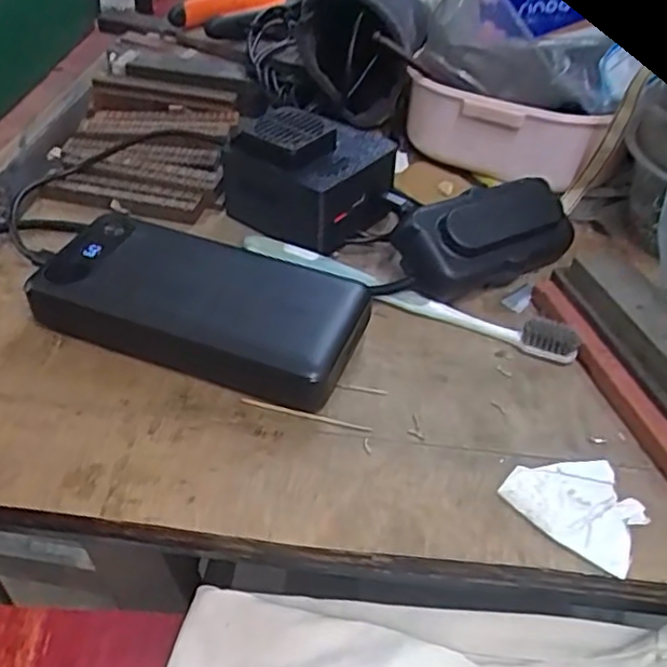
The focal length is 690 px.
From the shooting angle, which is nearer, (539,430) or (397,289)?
(539,430)

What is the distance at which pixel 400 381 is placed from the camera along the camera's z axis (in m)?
0.33

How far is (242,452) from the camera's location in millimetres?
294

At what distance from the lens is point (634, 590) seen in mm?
263

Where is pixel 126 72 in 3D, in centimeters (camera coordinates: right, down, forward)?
(-14.8, -18.7, 49.6)

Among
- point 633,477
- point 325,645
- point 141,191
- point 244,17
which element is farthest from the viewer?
point 244,17

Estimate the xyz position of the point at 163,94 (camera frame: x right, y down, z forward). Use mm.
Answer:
(-123, -173, 499)

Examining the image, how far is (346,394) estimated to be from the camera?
0.32m

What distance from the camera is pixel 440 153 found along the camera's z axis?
46.1 cm

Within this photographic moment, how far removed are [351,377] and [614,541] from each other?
131 mm

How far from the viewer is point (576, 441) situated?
301 millimetres

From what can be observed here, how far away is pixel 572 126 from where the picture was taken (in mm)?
403

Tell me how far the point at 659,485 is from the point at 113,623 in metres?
0.23

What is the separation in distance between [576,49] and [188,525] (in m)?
0.35

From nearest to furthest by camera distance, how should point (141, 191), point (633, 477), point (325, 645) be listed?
point (325, 645) → point (633, 477) → point (141, 191)

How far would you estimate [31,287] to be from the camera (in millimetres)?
331

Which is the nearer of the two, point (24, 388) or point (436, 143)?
point (24, 388)

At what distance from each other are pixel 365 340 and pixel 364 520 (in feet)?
0.33

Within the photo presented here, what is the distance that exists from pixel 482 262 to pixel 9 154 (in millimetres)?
395

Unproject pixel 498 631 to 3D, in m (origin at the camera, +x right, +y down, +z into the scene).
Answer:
(0.066, 0.120, 0.277)

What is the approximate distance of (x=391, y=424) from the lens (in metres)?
0.31

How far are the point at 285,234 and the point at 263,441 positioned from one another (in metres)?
0.13

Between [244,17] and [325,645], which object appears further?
[244,17]
